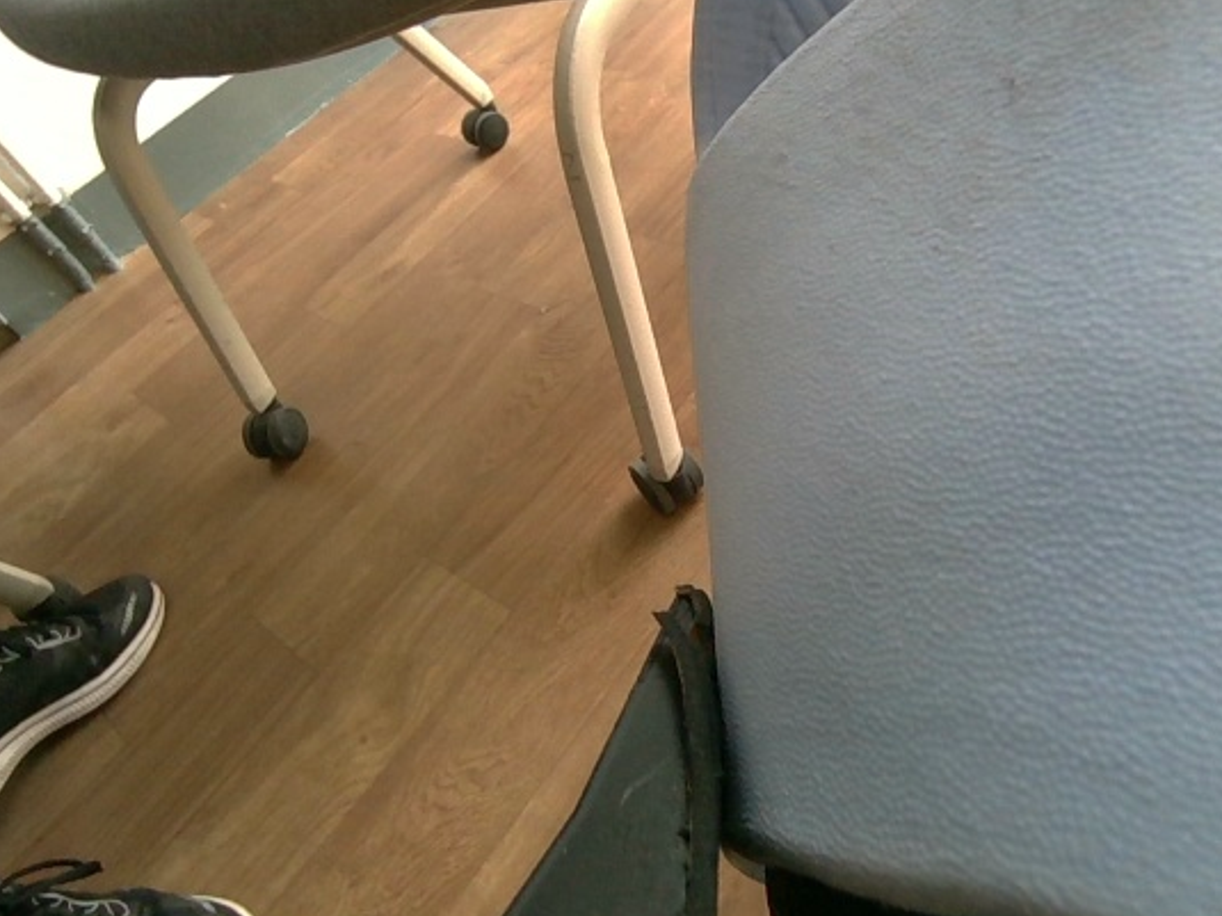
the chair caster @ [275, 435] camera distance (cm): 88.9
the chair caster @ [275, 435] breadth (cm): 5.9
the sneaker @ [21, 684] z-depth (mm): 727
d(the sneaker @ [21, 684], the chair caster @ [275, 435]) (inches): 11.5
